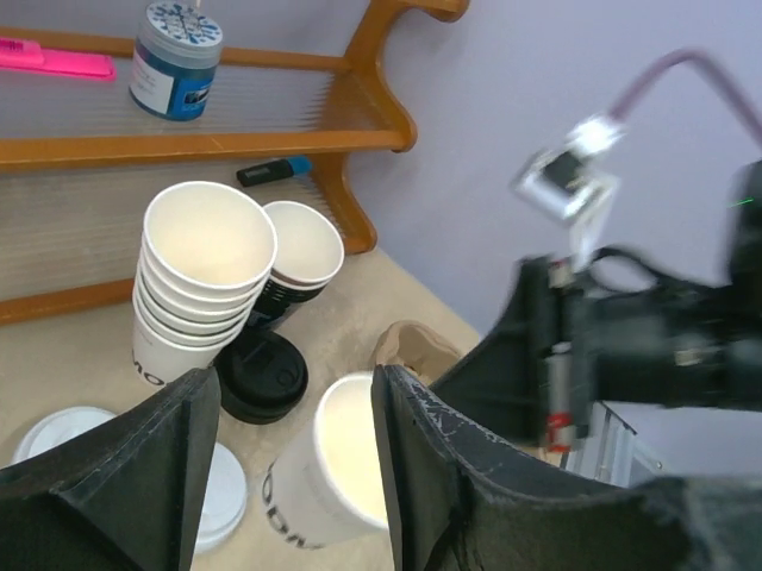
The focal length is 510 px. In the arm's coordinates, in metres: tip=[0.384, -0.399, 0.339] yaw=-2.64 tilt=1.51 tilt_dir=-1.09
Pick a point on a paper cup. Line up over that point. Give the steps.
Paper cup: at (210, 240)
Where the gripper would land: (139, 569)
Offset right in the picture ≈ -0.016 m (as if seen from straight overhead; perspective puts the point's pixel right of the landing spot)
Offset up in the picture ≈ 0.175 m
Picture right, in the arm's axes = (cos(yaw), sin(yaw)) = (cos(-2.64), sin(-2.64)) = (-0.877, -0.481)
Picture up, in the arm's axes = (-sin(yaw), cos(yaw)) = (0.481, -0.877)
Move = offset right · picture right + offset up · picture up = -0.016 · (-0.877, -0.481) + 0.175 · (0.481, -0.877) = (0.098, -0.146) m
Target = tip + move = (0.384, -0.399) + (0.098, -0.146) = (0.482, -0.545) m
Distance to move = √(0.098² + (-0.146)²) = 0.176 m
Lined up before the move (within 0.02 m)? 0.176 ≥ 0.02, so no
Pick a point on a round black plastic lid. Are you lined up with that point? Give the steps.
Round black plastic lid: at (258, 365)
Where the gripper would land: (139, 569)
Offset right in the picture ≈ 0.065 m
Offset up in the picture ≈ 0.167 m
Picture right, in the arm's axes = (cos(yaw), sin(yaw)) = (cos(-2.64), sin(-2.64)) = (-0.877, -0.481)
Picture up, in the arm's axes = (-sin(yaw), cos(yaw)) = (0.481, -0.877)
Move = offset right · picture right + offset up · picture up = 0.065 · (-0.877, -0.481) + 0.167 · (0.481, -0.877) = (0.023, -0.178) m
Target = tip + move = (0.384, -0.399) + (0.023, -0.178) = (0.407, -0.577) m
Distance to move = √(0.023² + (-0.178)²) = 0.179 m
Lined up (within 0.02 m)? 0.179 ≥ 0.02, so no
